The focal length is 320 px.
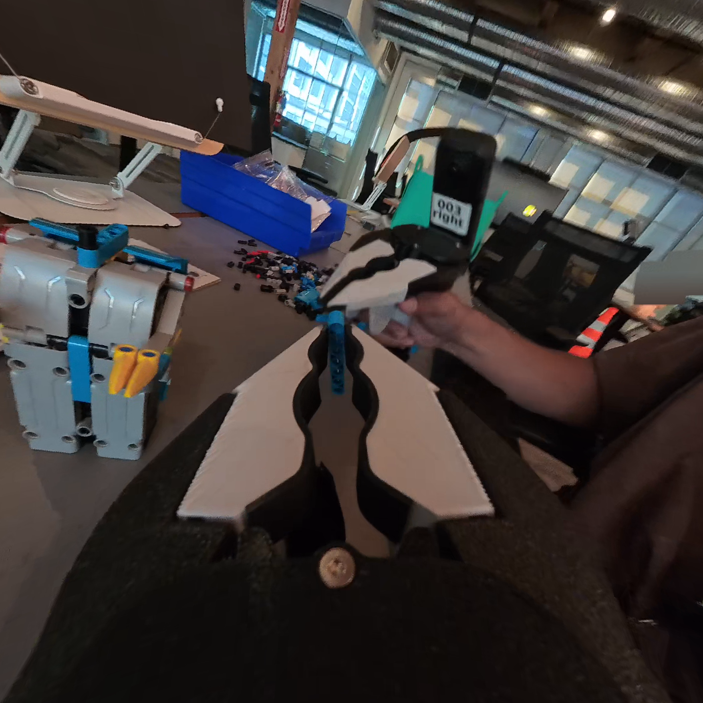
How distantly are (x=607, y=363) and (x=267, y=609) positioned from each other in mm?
493

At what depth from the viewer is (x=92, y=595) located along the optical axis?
4.9 centimetres

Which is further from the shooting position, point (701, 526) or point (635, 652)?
point (701, 526)

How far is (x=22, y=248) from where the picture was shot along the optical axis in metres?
0.127

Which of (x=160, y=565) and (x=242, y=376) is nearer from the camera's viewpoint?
(x=160, y=565)

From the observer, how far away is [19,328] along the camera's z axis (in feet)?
0.440

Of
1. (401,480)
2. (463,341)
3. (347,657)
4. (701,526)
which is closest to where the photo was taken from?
(347,657)

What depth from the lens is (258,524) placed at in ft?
0.205

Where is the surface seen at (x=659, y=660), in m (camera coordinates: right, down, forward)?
(0.207, 0.208, 0.219)

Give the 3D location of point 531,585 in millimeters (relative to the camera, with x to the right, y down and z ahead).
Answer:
(29, 38, 53)

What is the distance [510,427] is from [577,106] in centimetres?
606.6

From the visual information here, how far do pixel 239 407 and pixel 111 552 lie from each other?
40 mm

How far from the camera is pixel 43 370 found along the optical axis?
5.75 inches

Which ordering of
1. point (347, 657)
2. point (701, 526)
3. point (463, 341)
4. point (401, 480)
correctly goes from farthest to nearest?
1. point (463, 341)
2. point (701, 526)
3. point (401, 480)
4. point (347, 657)

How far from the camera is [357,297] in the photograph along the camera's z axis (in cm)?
23.1

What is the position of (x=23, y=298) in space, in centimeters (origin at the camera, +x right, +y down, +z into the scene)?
(-13.6, -2.2, 13.0)

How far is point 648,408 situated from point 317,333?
42.0 cm

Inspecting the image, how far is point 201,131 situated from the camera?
1.564 feet

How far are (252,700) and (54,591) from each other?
0.158m

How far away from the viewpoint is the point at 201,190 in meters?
0.612

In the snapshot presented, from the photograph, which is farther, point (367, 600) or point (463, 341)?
point (463, 341)

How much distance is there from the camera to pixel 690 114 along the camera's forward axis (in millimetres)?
3814

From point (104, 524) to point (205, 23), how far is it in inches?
25.55
